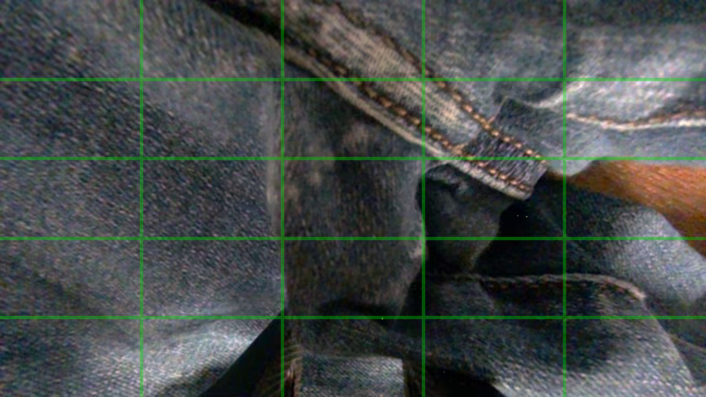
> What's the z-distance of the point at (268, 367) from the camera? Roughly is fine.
6 cm.
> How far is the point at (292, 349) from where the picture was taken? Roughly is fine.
8 cm.
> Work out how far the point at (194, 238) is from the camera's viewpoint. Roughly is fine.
9 cm.
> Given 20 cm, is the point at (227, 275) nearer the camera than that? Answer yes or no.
Yes.
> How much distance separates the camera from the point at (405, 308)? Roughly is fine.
8 cm.
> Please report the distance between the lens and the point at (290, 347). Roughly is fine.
8 cm.
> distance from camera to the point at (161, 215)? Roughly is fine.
8 cm.
